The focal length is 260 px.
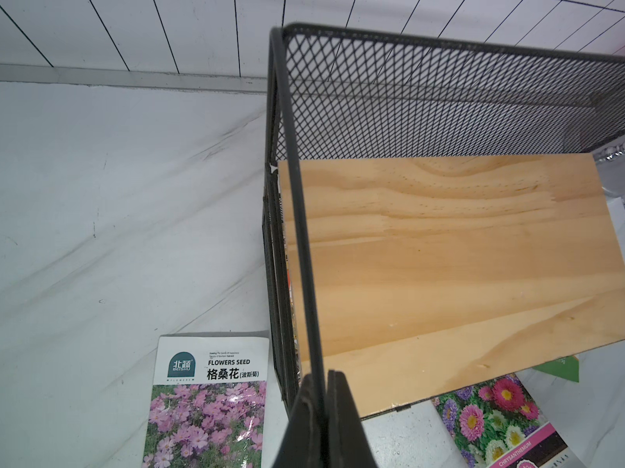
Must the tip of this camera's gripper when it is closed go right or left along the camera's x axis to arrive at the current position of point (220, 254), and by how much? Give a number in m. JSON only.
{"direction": "left", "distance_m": 0.105}

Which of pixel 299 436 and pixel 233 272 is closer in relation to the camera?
pixel 299 436

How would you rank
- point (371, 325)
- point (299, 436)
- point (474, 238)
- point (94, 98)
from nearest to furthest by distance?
point (299, 436)
point (371, 325)
point (474, 238)
point (94, 98)

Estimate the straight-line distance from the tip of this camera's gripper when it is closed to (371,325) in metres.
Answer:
0.07

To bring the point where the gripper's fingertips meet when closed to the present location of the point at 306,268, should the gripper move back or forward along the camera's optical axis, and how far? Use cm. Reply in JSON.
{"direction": "back", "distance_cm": 2.9}

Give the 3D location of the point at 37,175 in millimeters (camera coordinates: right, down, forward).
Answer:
(-287, -57, 270)

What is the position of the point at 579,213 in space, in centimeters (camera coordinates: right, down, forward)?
(21.4, -1.6, 21.1)

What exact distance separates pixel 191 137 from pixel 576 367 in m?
0.64

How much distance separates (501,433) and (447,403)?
0.07m

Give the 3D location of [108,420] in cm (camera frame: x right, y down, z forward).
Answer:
(-19.5, 16.8, 24.9)

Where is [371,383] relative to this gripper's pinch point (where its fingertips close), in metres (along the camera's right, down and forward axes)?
(0.035, 0.032, 0.057)

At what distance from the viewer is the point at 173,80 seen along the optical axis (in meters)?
0.33

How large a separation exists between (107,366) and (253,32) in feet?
1.21

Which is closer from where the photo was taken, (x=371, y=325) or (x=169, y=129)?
(x=371, y=325)

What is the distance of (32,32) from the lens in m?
0.27

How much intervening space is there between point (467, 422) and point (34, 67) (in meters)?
0.64

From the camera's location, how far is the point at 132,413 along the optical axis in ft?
0.84

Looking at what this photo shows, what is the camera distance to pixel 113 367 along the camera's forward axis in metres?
0.26

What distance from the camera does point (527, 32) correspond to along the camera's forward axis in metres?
0.37

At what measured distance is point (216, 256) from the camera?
30.0cm

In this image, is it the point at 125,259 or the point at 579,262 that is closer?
the point at 579,262

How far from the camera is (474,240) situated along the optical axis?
184 mm

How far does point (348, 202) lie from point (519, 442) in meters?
0.37

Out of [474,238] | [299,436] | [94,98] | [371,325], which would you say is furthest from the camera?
[94,98]

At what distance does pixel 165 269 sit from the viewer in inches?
11.18

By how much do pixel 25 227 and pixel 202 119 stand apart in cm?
20.8

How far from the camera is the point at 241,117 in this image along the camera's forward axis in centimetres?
33.8
